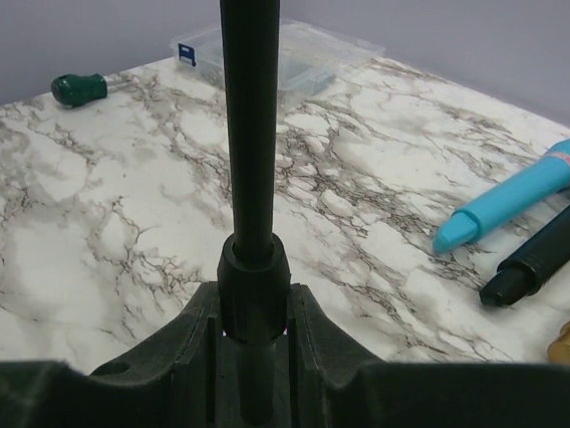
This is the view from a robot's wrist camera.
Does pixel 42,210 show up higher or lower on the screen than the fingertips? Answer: higher
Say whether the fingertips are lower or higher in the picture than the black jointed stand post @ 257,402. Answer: higher
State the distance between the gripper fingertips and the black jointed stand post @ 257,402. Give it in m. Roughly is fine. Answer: about 0.07m
